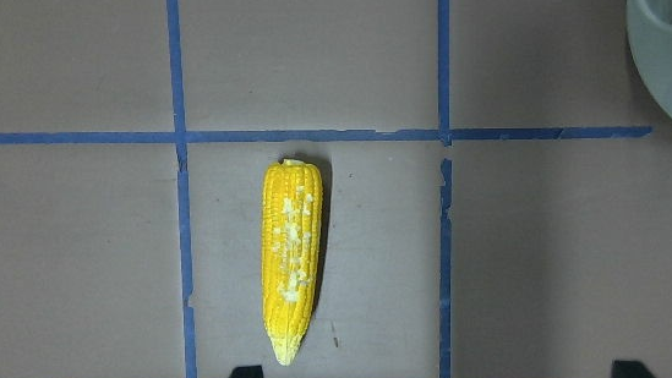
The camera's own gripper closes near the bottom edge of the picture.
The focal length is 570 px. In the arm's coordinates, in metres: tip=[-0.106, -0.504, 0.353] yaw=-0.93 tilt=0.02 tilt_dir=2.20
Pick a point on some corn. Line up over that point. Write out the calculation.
Corn: pixel (291, 184)
Spot straight below the gripper: (410, 194)
Gap right in the image ≈ -0.101 m
Gap up in the image ≈ 0.015 m
Image right, in the arm's axes = (cos(yaw), sin(yaw)) = (cos(-0.93), sin(-0.93)) = (0.598, -0.802)
Image up, in the arm's axes = (-sin(yaw), cos(yaw)) = (0.802, 0.598)
Move = gap right × image right + gap up × image up = -0.101 × (0.598, -0.802) + 0.015 × (0.802, 0.598) = (-0.048, 0.090) m
Goal = tip + move = (-0.106, -0.504) + (-0.048, 0.090) = (-0.154, -0.414) m
Distance to move = √((-0.048)² + 0.090²) = 0.102 m
Lined up to begin with (within 0.02 m)? 0.102 ≥ 0.02, so no
